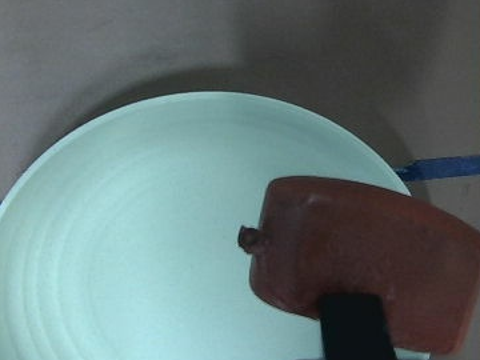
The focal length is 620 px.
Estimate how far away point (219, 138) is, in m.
0.272
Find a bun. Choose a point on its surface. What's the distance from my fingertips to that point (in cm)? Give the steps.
Where the fingertips would meet: pixel (348, 337), depth ≈ 16.0 cm
Bun: pixel (371, 260), depth ≈ 15.8 cm
Forward = object depth - fingertip depth = 15.8 - 16.0 = -0.2 cm
Right of the fingertips ≈ 0.6 cm
Down from the fingertips ≈ -2.0 cm
Straight-line distance = sqrt(forward^2 + right^2 + down^2) = sqrt((-0.2)^2 + 0.6^2 + (-2.0)^2) = 2.1 cm
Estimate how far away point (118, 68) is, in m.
0.267
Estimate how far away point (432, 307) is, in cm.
16.2
